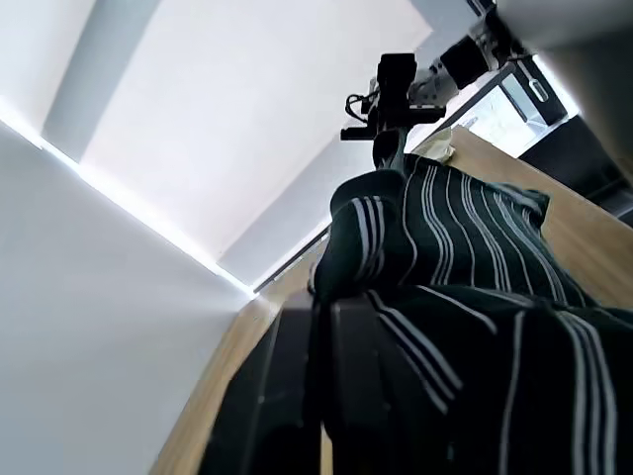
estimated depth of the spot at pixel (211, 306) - 107.5 centimetres
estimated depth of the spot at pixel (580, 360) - 7.0 centimetres
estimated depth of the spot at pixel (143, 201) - 108.3 centimetres
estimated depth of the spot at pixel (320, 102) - 88.6 centimetres
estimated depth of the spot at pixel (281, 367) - 6.3 centimetres
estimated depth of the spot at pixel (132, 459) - 67.1 centimetres
